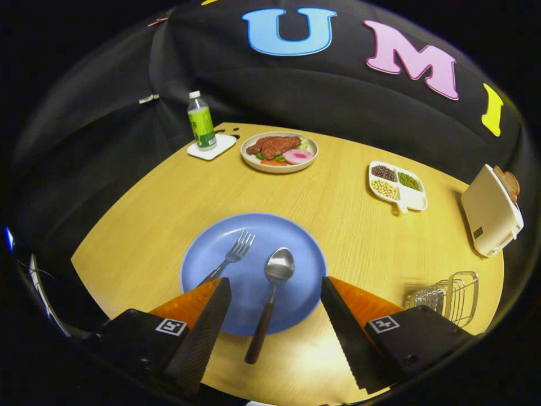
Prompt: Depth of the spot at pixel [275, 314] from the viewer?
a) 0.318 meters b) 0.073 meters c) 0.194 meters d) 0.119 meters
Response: c

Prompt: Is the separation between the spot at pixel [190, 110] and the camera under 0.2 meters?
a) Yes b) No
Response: b

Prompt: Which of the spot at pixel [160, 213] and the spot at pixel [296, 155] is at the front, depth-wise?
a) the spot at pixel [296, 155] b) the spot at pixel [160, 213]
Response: b

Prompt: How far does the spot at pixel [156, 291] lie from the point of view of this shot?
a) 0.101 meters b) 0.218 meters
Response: b

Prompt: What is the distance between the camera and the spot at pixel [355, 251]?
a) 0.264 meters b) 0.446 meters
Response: a

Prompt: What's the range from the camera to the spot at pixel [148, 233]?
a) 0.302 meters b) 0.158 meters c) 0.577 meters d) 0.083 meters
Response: a

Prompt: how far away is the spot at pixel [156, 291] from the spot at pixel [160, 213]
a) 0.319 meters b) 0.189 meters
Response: b

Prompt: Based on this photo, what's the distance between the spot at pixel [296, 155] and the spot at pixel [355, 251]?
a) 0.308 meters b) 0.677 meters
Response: a

